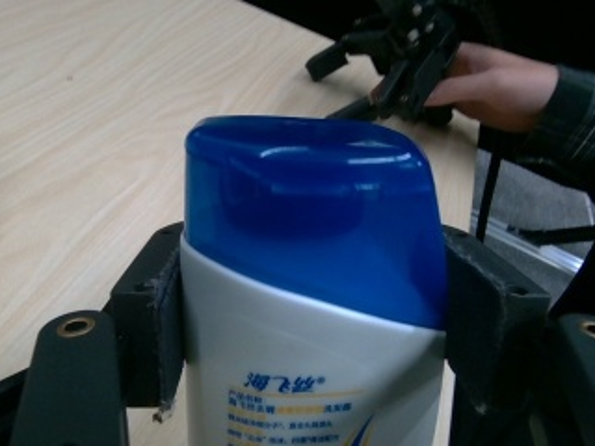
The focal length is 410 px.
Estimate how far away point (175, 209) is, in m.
0.263
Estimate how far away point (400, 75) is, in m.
0.326
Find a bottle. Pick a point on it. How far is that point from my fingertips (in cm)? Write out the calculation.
Where the fingertips would meet: pixel (307, 249), depth: about 11.4 cm
Bottle: pixel (313, 255), depth: about 7.0 cm
Forward = object depth - fingertip depth = 7.0 - 11.4 = -4.4 cm
Right of the fingertips: about -0.3 cm
Down from the fingertips: about -0.2 cm
Distance = sqrt(forward^2 + right^2 + down^2) = sqrt((-4.4)^2 + (-0.3)^2 + (-0.2)^2) = 4.4 cm
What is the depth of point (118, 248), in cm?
23.2
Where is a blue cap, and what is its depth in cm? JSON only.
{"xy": [313, 216], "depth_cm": 6.8}
